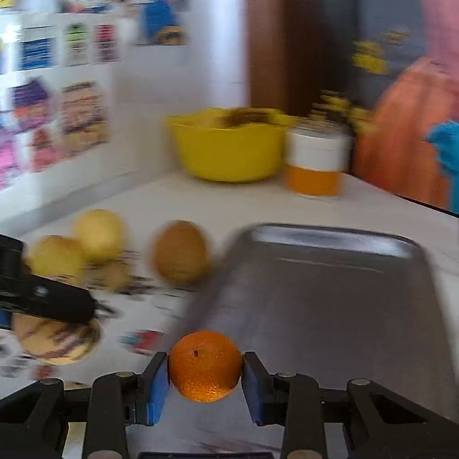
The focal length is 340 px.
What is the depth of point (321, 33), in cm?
58.9
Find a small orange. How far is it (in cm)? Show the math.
Position in the image: (204, 366)
Edges: (204, 330), (204, 403)
Apparent span = 403 − 330 = 73 px
True span ≈ 2.9 cm
Distance = focal length × true span ÷ apparent span = 340 × 2.9 ÷ 73 = 13.5 cm
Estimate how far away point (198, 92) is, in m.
0.57
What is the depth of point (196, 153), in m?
0.48
